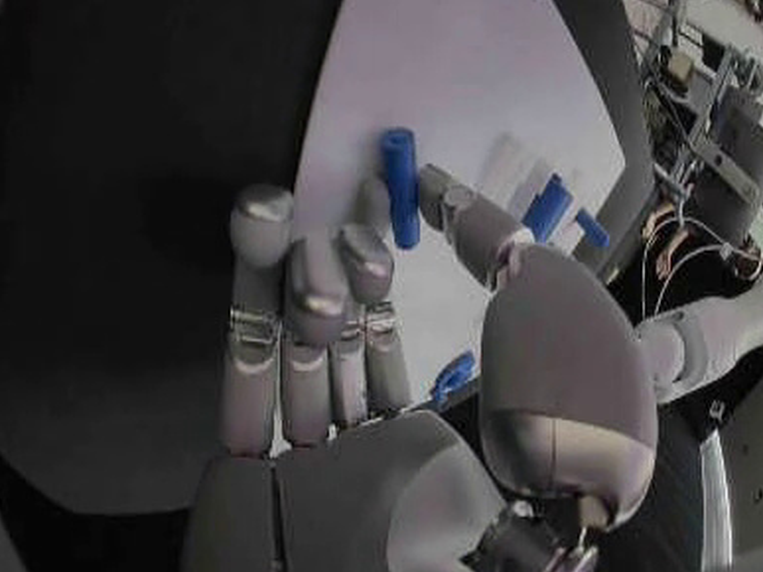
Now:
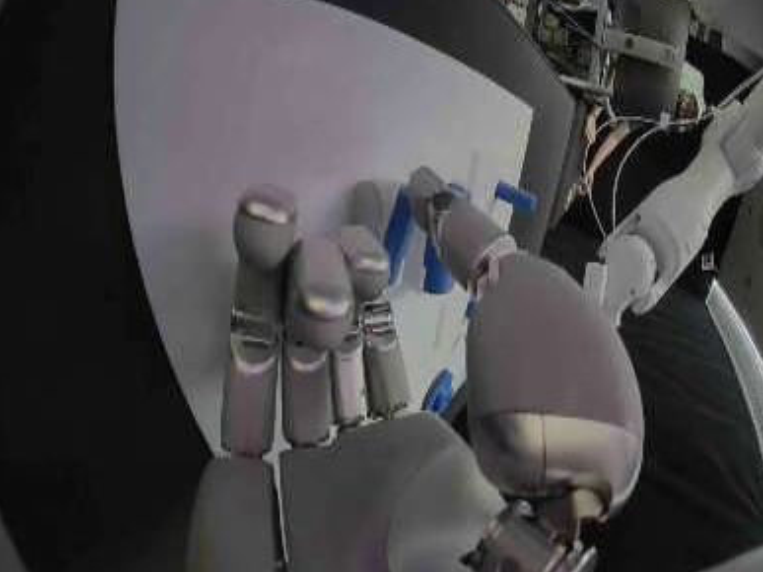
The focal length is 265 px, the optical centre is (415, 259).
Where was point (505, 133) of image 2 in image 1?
[600, 166]
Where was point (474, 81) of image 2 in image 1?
[597, 104]
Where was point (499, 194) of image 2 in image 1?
[578, 218]
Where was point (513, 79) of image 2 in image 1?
[621, 125]
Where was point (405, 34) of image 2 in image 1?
[569, 30]
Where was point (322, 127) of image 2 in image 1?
[497, 55]
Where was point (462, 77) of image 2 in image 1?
[591, 94]
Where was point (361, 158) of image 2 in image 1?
[510, 102]
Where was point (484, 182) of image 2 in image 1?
[572, 196]
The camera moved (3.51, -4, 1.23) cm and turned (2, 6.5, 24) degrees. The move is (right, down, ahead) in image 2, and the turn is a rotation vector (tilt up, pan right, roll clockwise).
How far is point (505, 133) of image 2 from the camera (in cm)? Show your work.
In image 1: (600, 166)
Lens distortion: too large to triangulate
Depth ≈ 27.0 cm
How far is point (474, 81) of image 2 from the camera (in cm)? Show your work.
In image 1: (597, 104)
Lens distortion: too large to triangulate
Depth ≈ 19.8 cm
